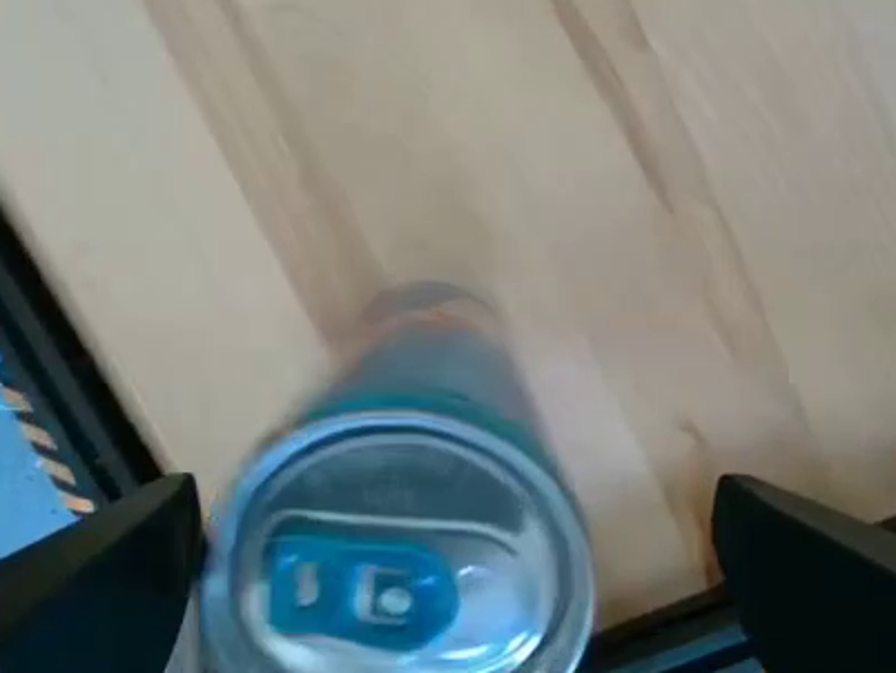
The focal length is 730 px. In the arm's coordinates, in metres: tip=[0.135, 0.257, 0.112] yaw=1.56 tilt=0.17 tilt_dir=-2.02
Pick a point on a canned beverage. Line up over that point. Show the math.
Canned beverage: pixel (400, 580)
Spot straight below the gripper: (466, 515)
Offset right in the image ~ -0.007 m
Offset up in the image ~ 0.000 m
Image right, in the arm's axes = (cos(yaw), sin(yaw)) = (cos(1.56), sin(1.56)) = (0.011, 1.000)
Image up, in the arm's axes = (-sin(yaw), cos(yaw)) = (-1.000, 0.011)
Move = offset right * image right + offset up * image up = -0.007 * (0.011, 1.000) + 0.000 * (-1.000, 0.011) = (0.000, -0.007) m
Goal = tip + move = (0.135, 0.257) + (0.000, -0.007) = (0.135, 0.250) m
Length of the move = sqrt(0.000**2 + (-0.007)**2) = 0.007 m
Lined up already (within 0.02 m)? 0.007 < 0.02, so yes
